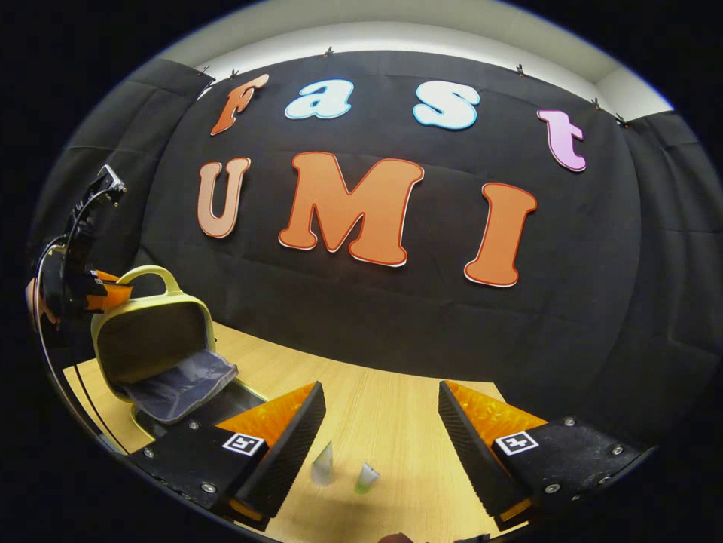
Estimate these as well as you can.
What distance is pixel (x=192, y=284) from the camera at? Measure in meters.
Close to 0.730 m.
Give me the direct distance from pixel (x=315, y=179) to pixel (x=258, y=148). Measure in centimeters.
I'd say 24.7 cm.
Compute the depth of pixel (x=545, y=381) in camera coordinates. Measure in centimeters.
Its depth is about 54.8 cm.
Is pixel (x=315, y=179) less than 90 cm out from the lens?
yes
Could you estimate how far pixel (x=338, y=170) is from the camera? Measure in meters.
Roughly 0.567 m from the viewpoint.
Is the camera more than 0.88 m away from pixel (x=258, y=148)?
no
